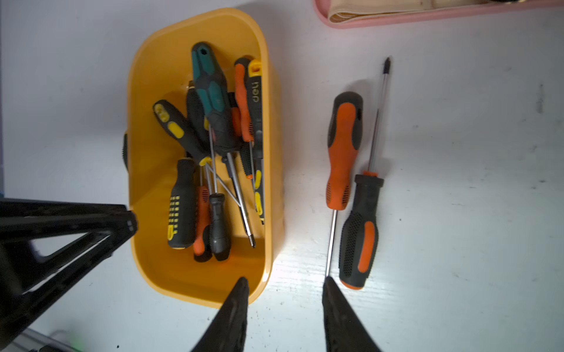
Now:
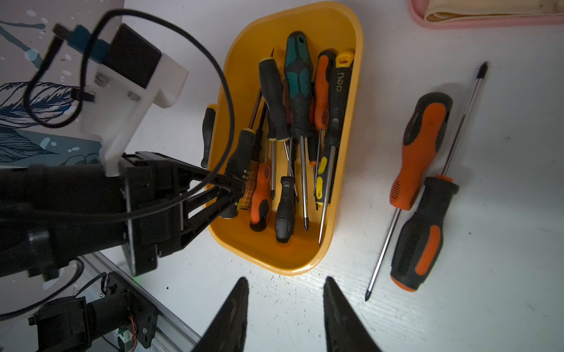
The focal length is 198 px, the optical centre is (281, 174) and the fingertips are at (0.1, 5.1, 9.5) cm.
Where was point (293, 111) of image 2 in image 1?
[214, 129]
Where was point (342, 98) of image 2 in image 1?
[260, 109]
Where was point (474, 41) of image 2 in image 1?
[375, 39]
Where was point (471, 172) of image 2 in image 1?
[392, 162]
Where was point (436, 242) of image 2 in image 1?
[372, 237]
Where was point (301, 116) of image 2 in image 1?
[221, 132]
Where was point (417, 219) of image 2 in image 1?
[353, 218]
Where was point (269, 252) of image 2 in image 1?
[217, 285]
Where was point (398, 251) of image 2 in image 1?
[341, 253]
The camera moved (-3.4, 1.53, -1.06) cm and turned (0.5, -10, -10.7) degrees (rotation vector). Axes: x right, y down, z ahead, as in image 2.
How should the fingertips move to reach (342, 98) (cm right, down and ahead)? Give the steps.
Match in image 1: (260, 109)
Lens distortion: small
Without the rotation = (260, 109) rotated by (-0.5, 10, 10.7) degrees = (307, 111)
Parallax in x = 307 - 342 = -35 px
Pixels from centre = 307 - 281 = 26 px
Depth = (focal length * move right - pixels from centre * move ahead) / parallax = (198 * (-3.4) - 26 * (-1.06)) / (-35) = (-673.2 - (-27.56)) / (-35) = -645.64 / (-35) = 18.4 cm
Right of the camera ≈ 5.7 cm
Down from the camera ≈ -6.6 cm
From the fingertips = (right, down, depth) - fingertips = (5.7, -6.6, 18.4) - (0.1, 5.1, 9.5) = (5.6, -11.7, 8.9) cm
Would closing now pinch that exact spot? no
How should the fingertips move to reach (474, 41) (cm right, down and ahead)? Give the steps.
Match in image 1: (375, 39)
Lens distortion: small, but non-square pixels can throw off triangulation
Depth by eye ≈ 18.0 cm
Right of the camera ≈ 17.7 cm
Down from the camera ≈ -11.3 cm
From the fingertips = (right, down, depth) - fingertips = (17.7, -11.3, 18.0) - (0.1, 5.1, 9.5) = (17.6, -16.4, 8.5) cm
Would closing now pinch that exact spot? no
